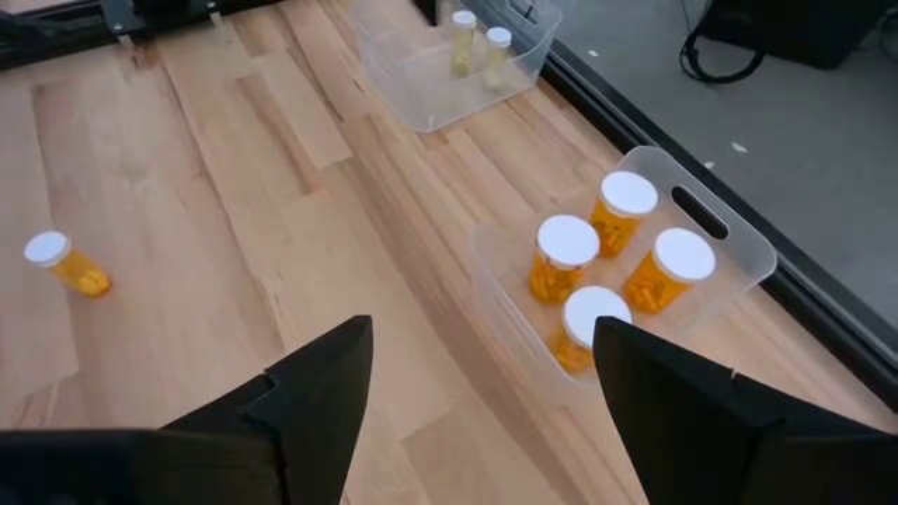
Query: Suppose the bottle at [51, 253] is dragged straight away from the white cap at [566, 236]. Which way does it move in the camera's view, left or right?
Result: left
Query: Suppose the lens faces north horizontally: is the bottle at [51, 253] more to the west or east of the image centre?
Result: west
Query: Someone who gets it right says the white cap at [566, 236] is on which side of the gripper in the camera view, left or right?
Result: right
